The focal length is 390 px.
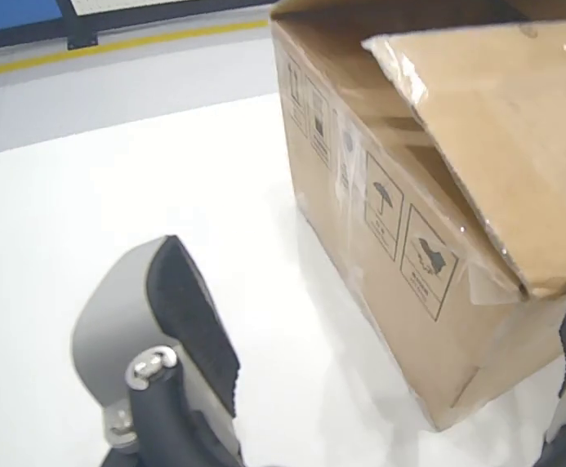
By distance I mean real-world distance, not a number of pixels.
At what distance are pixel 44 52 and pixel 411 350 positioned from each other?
2.46 m

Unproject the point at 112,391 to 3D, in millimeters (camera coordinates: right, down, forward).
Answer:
(-35, 33, 89)

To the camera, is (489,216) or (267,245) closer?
(489,216)

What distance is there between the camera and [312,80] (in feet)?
0.69

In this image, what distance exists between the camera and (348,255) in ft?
0.86

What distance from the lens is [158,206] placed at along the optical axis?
39.3 cm

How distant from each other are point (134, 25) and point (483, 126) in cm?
242.7

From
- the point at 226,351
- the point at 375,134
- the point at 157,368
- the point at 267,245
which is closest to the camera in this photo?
the point at 157,368

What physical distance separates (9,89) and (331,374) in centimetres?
216.7

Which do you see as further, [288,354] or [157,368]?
[288,354]

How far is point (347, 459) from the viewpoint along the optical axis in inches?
8.95

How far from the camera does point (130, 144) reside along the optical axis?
459 millimetres

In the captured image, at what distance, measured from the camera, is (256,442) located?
243mm

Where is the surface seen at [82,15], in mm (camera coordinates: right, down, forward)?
(-947, -1038, 2105)

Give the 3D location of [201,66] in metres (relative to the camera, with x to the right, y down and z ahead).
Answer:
(-0.367, -0.765, 1.935)

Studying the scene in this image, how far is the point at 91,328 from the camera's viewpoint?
87mm

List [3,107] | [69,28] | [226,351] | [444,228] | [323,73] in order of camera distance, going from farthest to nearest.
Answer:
[69,28]
[3,107]
[323,73]
[444,228]
[226,351]

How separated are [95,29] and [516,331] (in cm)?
248.9

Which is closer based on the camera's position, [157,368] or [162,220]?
[157,368]

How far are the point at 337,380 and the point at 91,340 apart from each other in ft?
0.67

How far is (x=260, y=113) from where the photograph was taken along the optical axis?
475mm

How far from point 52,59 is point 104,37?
268 mm

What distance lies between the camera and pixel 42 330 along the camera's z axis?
320 millimetres
